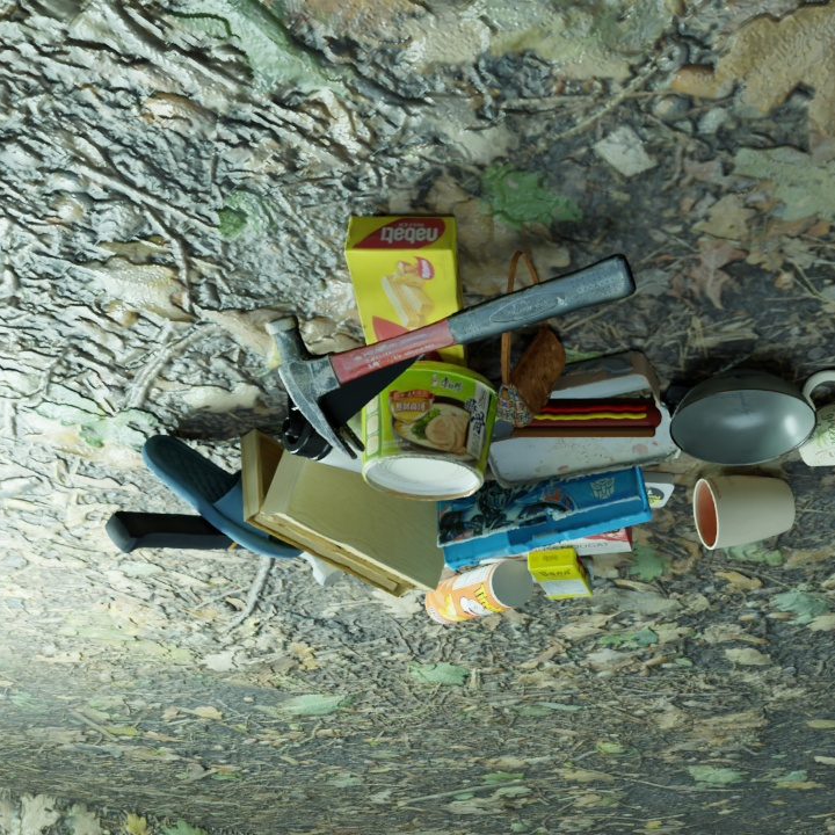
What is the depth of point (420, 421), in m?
0.996
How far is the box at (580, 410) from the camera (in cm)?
114.5
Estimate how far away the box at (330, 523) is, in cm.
123.1
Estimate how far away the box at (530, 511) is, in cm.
121.7
